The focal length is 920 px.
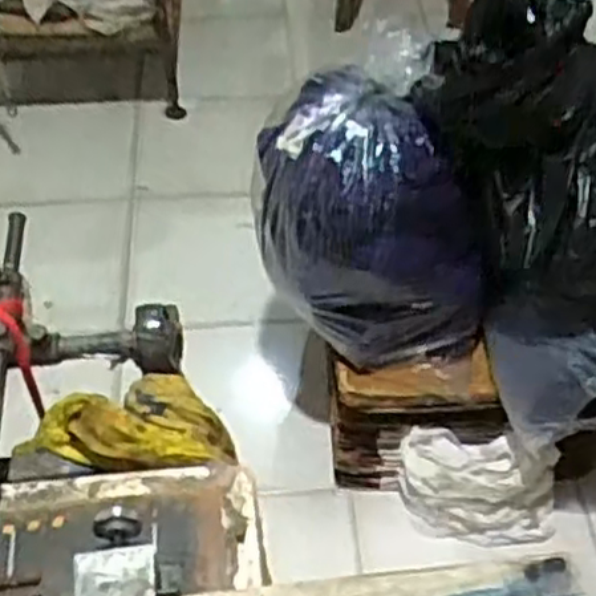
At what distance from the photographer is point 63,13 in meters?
2.118

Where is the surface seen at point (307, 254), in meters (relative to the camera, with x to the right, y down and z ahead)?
(0.015, -0.064, 1.367)

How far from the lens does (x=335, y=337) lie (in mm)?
1465

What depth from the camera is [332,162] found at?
1304 millimetres

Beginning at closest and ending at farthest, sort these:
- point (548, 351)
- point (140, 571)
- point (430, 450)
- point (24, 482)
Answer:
point (140, 571), point (24, 482), point (548, 351), point (430, 450)

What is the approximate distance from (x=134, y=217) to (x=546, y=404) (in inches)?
40.44

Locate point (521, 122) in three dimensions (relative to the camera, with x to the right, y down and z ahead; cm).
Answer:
(30.8, -24.1, 127.0)

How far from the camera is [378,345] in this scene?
58.04 inches

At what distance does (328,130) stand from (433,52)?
0.182 metres

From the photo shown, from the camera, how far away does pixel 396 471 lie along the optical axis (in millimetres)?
1538

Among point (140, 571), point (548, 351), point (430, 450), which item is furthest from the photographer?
point (430, 450)

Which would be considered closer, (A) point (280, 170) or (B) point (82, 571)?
(B) point (82, 571)

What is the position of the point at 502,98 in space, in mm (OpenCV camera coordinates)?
(278, -270, 1253)

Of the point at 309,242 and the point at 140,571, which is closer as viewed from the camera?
the point at 140,571

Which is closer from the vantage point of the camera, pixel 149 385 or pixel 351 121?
pixel 149 385

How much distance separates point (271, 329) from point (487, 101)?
0.744m

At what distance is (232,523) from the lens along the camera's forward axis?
68.8 centimetres

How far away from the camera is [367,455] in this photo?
1572 mm

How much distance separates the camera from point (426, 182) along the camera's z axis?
1318 mm

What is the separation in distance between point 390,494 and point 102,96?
3.944 feet

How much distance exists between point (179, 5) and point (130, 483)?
5.972 feet

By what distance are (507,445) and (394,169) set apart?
0.506 metres

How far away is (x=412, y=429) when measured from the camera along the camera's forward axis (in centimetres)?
148.7
